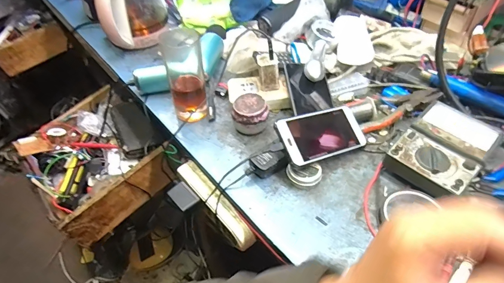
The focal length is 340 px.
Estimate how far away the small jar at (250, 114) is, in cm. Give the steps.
Opposite edges: (250, 93), (250, 135)
True size across the view ≈ 7.2 cm
Apparent size = 135 − 93 = 42 px
Distance from the camera = focal length × true size / apparent size = 340 × 7.2 / 42 = 58.3 cm
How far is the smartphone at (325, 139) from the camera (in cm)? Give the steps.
Opposite edges: (283, 145), (357, 122)
True size across the view ≈ 12.2 cm
Apparent size = √((357 − 283)² + (145 − 122)²) = 77 px
Distance from the camera = focal length × true size / apparent size = 340 × 12.2 / 77 = 53.9 cm
